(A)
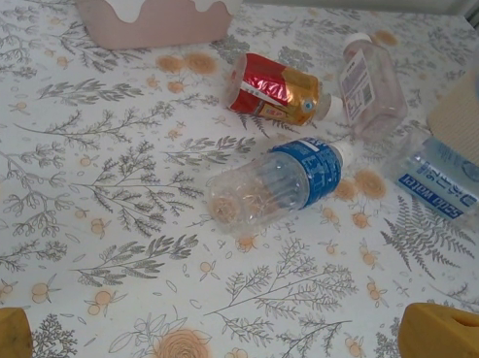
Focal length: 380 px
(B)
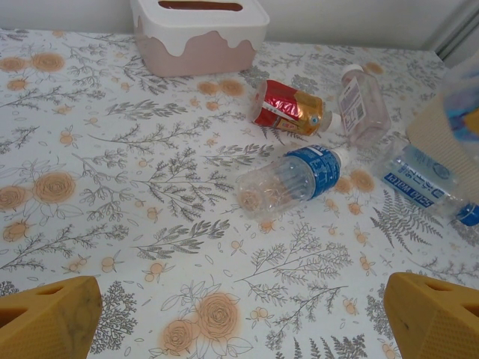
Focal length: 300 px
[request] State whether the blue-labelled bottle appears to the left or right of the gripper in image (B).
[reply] Right.
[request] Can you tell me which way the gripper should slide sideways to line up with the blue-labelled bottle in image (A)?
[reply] Right.
